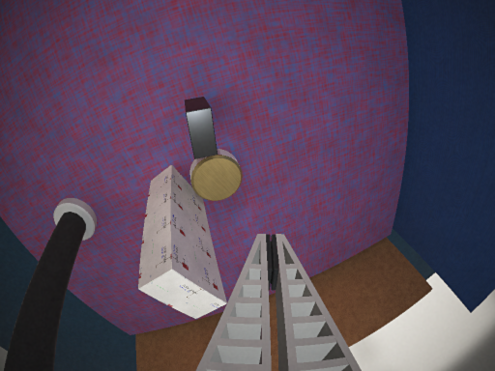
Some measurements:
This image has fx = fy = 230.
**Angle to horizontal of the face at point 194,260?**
90 degrees

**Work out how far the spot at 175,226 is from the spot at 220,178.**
14 centimeters

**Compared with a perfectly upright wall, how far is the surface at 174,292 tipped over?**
90 degrees

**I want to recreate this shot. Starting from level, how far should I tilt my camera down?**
56 degrees

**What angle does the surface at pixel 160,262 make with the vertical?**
0 degrees

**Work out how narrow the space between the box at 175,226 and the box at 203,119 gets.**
6 centimeters

